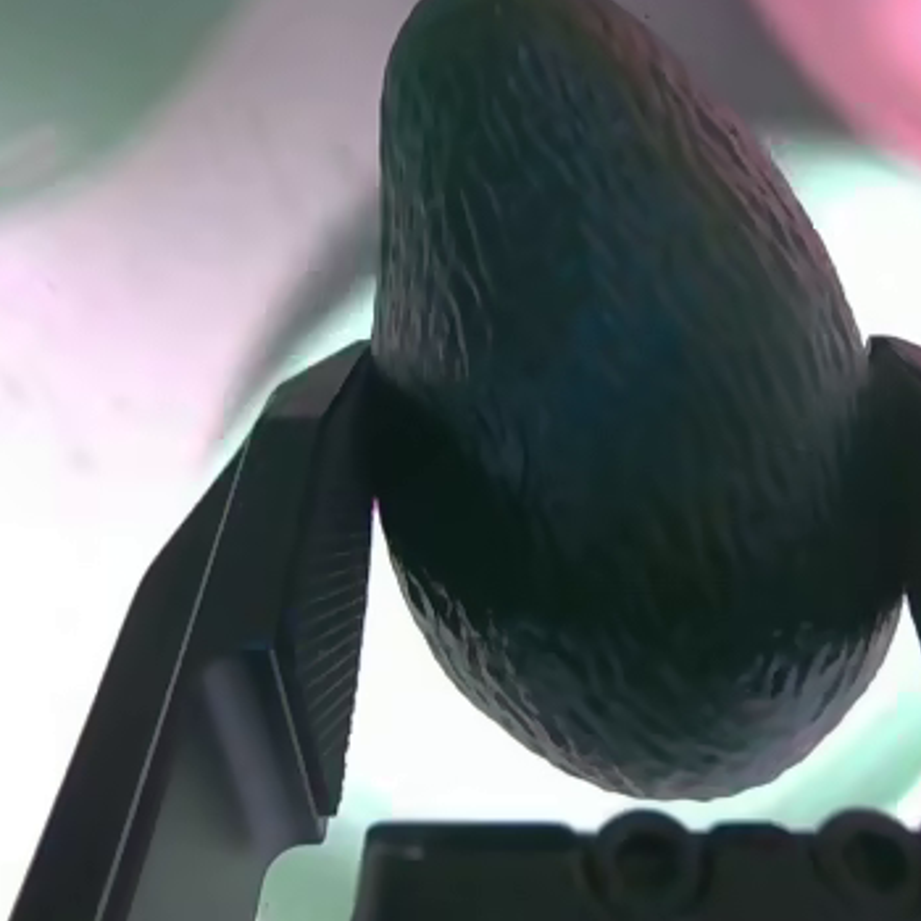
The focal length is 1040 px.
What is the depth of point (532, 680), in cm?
9.8
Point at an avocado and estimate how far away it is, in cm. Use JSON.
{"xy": [646, 556], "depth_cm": 9.2}
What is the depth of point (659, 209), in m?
0.09
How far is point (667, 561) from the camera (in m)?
0.09
